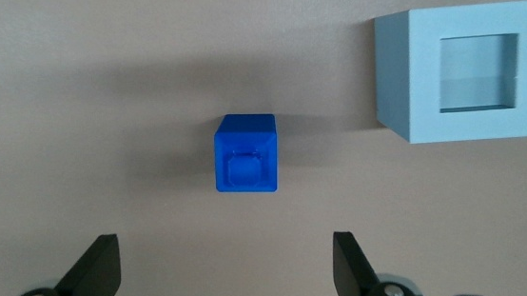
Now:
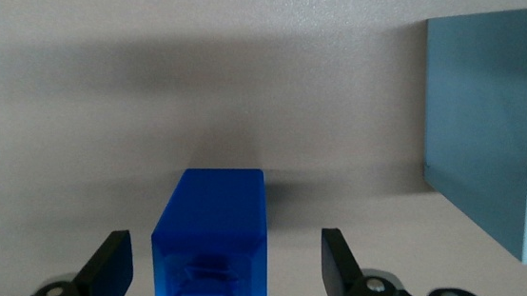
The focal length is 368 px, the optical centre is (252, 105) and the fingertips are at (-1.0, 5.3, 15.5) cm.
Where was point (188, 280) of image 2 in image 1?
[236, 156]
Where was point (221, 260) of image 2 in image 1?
[252, 146]
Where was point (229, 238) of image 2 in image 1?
[257, 135]
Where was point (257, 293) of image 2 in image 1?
[271, 167]
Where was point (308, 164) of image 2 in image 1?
[302, 109]
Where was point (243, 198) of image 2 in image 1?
[262, 123]
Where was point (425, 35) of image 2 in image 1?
[373, 28]
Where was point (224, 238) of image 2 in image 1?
[254, 135]
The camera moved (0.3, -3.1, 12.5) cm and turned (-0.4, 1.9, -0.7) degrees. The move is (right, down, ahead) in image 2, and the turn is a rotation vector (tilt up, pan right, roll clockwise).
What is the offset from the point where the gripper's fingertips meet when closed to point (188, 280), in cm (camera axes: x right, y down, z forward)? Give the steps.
Same point in image 1: (236, 156)
Lens distortion: small
Without the rotation = (236, 156) rotated by (0.4, -1.9, 0.7) degrees = (223, 153)
Disparity in y = 153 − 280 = -127 px
Pixels from centre = 153 − 105 = 48 px
Depth = (focal length × move down − pixels from centre × move ahead) ÷ disparity = (368 × (-3.1) − 48 × 12.5) ÷ (-127) = (-1140.8 − 600) ÷ (-127) = -1740.8 ÷ (-127) = 13.7 cm
Right of the camera = (x − centre x) × depth ÷ focal length = (188 − 252) × 13.7 ÷ 368 = -2.4 cm
Down from the camera = (y − centre y) × depth ÷ focal length = (280 − 105) × 13.7 ÷ 368 = 6.5 cm
From the fingertips = (right, down, depth) − fingertips = (-2.4, 6.5, 13.7) − (-1.0, 5.3, 15.5) = (-1.4, 1.2, -1.8) cm
Between the fingers? yes
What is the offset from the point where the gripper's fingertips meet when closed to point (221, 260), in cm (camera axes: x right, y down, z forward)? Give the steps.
Same point in image 1: (252, 146)
Lens distortion: small
Without the rotation = (252, 146) rotated by (0.4, -1.9, 0.7) degrees = (239, 143)
Disparity in y = 143 − 260 = -117 px
Pixels from centre = 143 − 105 = 38 px
Depth = (focal length × move down − pixels from centre × move ahead) ÷ disparity = (368 × (-3.1) − 38 × 12.5) ÷ (-117) = (-1140.8 − 475) ÷ (-117) = -1615.8 ÷ (-117) = 13.8 cm
Right of the camera = (x − centre x) × depth ÷ focal length = (221 − 252) × 13.8 ÷ 368 = -1.2 cm
Down from the camera = (y − centre y) × depth ÷ focal length = (260 − 105) × 13.8 ÷ 368 = 5.8 cm
From the fingertips = (right, down, depth) − fingertips = (-1.2, 5.8, 13.8) − (-1.0, 5.3, 15.5) = (-0.2, 0.5, -1.7) cm
Between the fingers? yes
